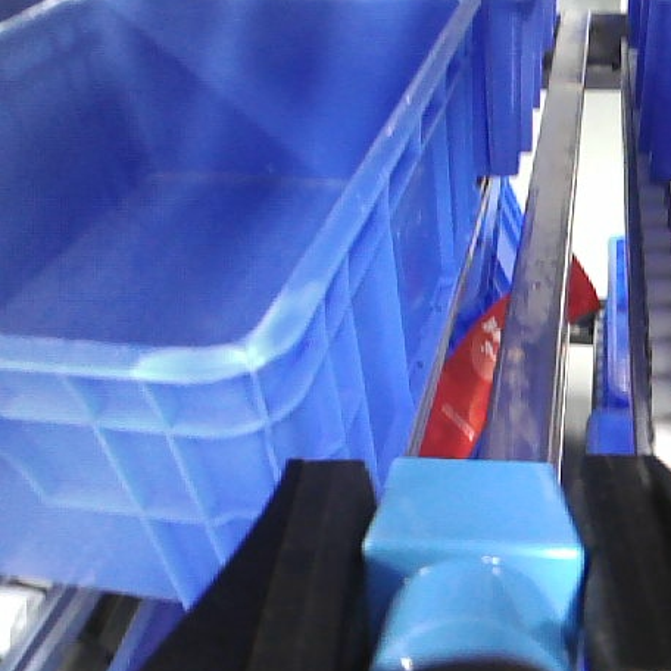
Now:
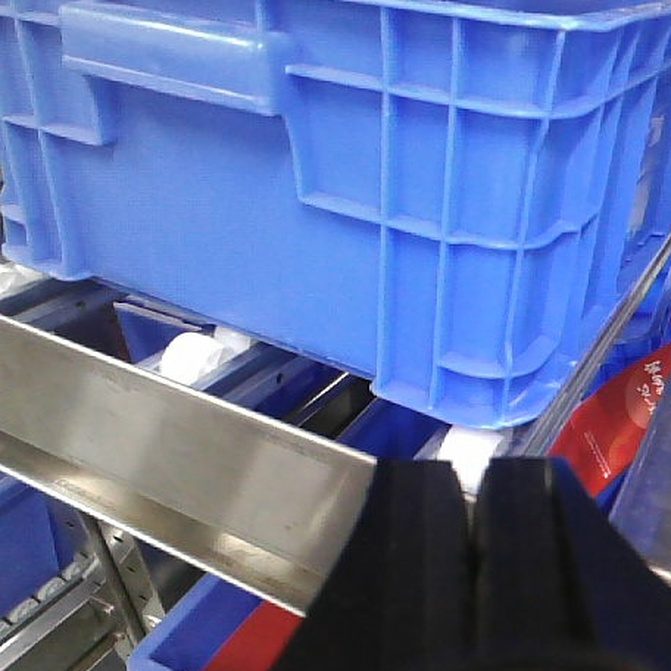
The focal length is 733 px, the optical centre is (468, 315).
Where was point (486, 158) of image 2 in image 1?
[222, 456]
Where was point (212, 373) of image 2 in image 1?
[25, 629]
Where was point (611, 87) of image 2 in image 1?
[335, 317]
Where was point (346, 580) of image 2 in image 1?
on the gripper
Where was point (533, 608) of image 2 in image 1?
on the gripper
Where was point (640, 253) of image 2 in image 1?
[433, 318]
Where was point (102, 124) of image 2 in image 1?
out of view
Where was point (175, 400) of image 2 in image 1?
out of view
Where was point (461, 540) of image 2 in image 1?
on the gripper
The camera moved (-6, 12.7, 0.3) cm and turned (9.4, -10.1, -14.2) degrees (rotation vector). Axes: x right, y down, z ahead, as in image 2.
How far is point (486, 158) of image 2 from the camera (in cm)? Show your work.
Match in image 1: (222, 456)
Lens distortion: small
Corrected for the turn = (222, 456) rotated by (-9.4, 10.1, 14.2) degrees = (310, 525)
Parallax in y = 525 - 158 = 367 px
Pixels from centre = 525 - 315 = 210 px
Depth = (focal length · move down - pixels from centre · move ahead) / parallax = (733 · 12.7 - 210 · 0.3) / 367 = (9309.1 - 63) / 367 = 9246.1 / 367 = 25.2 cm
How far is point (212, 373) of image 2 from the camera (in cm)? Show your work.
Match in image 1: (25, 629)
Lens distortion: small
Corrected for the turn = (25, 629) rotated by (-9.4, 10.1, 14.2) degrees = (87, 639)
Parallax in y = 639 - 373 = 266 px
Pixels from centre = 639 - 315 = 324 px
Depth = (focal length · move down - pixels from centre · move ahead) / parallax = (733 · 12.7 - 324 · 0.3) / 266 = (9309.1 - 97.2) / 266 = 9211.9 / 266 = 34.6 cm
